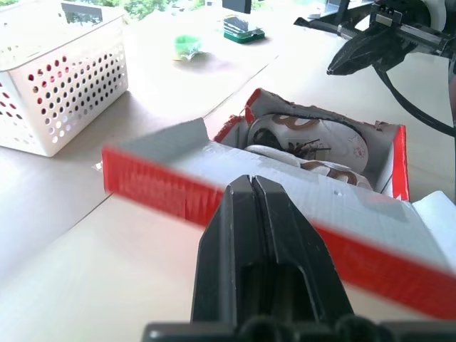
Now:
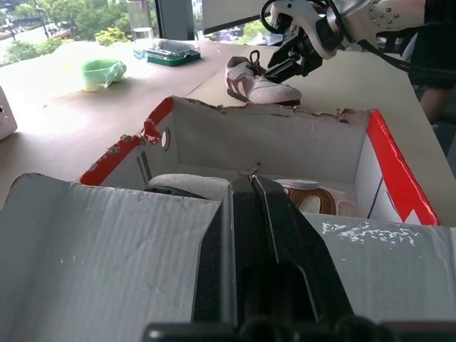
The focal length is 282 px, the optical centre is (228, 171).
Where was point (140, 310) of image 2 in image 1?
hidden
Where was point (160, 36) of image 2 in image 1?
[229, 7]
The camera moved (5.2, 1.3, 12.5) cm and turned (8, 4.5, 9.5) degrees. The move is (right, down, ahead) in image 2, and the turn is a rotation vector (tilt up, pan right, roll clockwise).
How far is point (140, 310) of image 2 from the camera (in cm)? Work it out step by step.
Same point in image 1: hidden, so can't triangulate
Depth by eye ~ 11.4 cm
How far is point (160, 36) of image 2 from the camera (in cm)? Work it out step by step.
Same point in image 1: (229, 7)
Lens distortion: small
With the camera's turn undone = (229, 7) rotated by (-8, -4.5, -9.5) degrees = (185, 59)
Disparity in x = 185 - 160 = 25 px
Pixels from centre = 185 - 228 = -43 px
Depth = (focal length * move right - pixels from centre * move ahead) / disparity = (282 * 5.2 - (-43) * 12.5) / 25 = (1466.4 - (-537.5)) / 25 = 2003.9 / 25 = 80.2 cm
